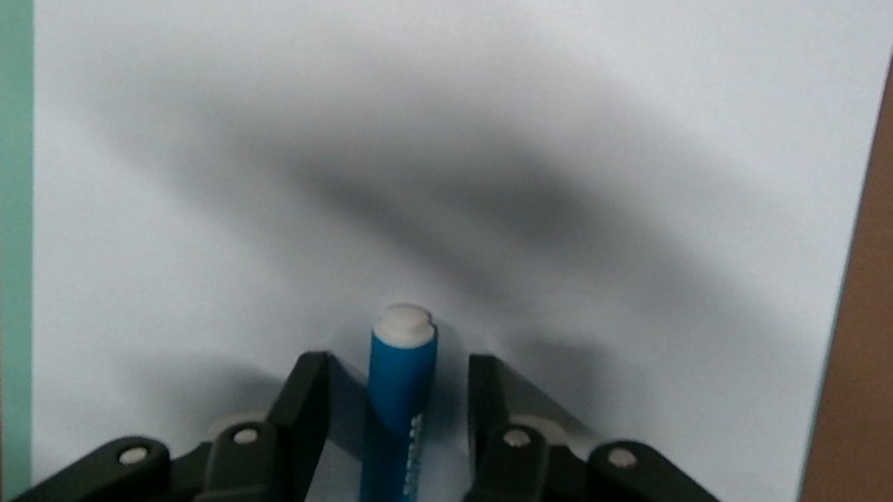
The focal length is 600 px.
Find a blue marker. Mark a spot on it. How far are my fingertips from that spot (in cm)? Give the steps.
Where the fingertips would meet: at (401, 393), depth ≈ 16.4 cm
Blue marker: at (403, 335), depth ≈ 15.0 cm
Forward = object depth − fingertip depth = 15.0 − 16.4 = -1.4 cm
Right of the fingertips ≈ 0.2 cm
Down from the fingertips ≈ -1.9 cm
Distance = √(forward² + right² + down²) = √((-1.4)² + 0.2² + (-1.9)²) = 2.4 cm
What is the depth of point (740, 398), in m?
0.15
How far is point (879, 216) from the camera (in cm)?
14.7
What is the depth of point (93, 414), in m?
0.17
